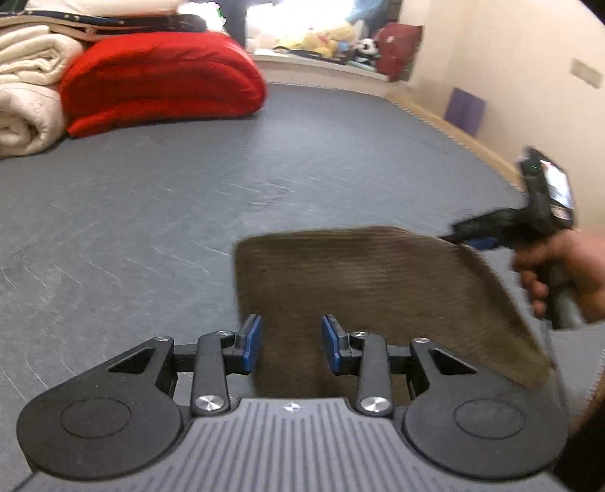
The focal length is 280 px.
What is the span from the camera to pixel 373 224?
1.733ft

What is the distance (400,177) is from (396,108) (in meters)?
0.86

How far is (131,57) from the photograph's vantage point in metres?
0.51

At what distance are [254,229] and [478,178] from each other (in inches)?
33.37

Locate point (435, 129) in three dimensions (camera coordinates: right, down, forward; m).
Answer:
(0.663, -0.590, 1.153)

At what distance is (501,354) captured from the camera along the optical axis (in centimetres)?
23.5

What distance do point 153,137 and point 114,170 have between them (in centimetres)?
18.3

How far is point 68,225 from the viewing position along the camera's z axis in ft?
1.32

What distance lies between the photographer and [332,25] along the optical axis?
47.87 inches

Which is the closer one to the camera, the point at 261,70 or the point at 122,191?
the point at 122,191

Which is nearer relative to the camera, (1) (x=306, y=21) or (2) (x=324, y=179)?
(2) (x=324, y=179)

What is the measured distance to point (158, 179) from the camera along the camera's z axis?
0.53 meters

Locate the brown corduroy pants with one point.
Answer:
[363, 288]

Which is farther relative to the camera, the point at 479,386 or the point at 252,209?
the point at 252,209

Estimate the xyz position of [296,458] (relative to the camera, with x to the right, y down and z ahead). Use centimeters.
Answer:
(0.0, 4.1, 4.6)

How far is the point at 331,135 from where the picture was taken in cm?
81.4

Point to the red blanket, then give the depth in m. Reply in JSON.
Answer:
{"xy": [159, 76], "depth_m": 0.565}

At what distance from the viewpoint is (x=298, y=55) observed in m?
1.25

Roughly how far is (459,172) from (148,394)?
102.7cm
